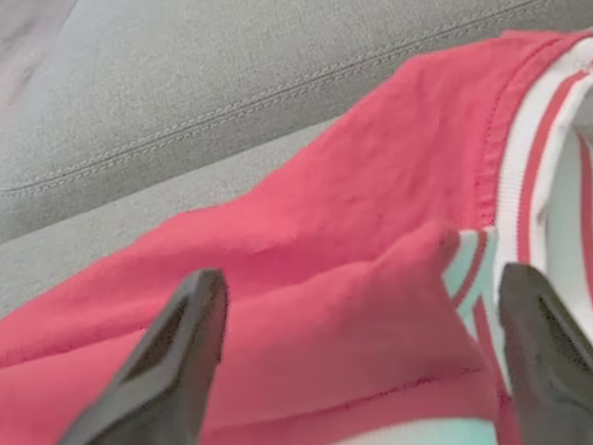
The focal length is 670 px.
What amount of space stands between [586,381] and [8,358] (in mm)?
179

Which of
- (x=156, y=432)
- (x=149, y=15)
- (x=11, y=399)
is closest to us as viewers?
(x=156, y=432)

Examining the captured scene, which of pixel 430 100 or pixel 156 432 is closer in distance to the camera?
pixel 156 432

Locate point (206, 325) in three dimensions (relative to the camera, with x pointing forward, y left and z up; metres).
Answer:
(0.098, 0.013, -0.015)

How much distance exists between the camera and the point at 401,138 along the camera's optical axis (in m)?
0.197

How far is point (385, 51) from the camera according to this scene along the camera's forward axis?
450 mm

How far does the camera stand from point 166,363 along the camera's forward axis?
8.9cm

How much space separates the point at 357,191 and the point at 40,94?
1.462 feet

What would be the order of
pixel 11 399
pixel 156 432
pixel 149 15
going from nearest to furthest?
pixel 156 432
pixel 11 399
pixel 149 15

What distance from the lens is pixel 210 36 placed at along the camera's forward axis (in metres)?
0.513

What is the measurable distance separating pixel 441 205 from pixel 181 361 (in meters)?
0.114

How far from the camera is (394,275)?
13.2 cm

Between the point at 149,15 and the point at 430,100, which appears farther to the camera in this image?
the point at 149,15

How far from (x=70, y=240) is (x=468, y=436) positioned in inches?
9.32

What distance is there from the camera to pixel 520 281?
98 millimetres

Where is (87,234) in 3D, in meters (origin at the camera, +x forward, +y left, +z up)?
(0.316, 0.095, -0.006)

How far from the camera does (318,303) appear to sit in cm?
13.6

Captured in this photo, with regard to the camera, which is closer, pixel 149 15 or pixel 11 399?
pixel 11 399

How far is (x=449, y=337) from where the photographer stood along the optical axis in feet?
0.441

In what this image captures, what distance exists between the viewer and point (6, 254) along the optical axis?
335mm

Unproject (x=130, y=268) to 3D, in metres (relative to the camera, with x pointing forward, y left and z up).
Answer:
(0.212, 0.051, -0.014)

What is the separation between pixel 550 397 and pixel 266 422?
7.5cm
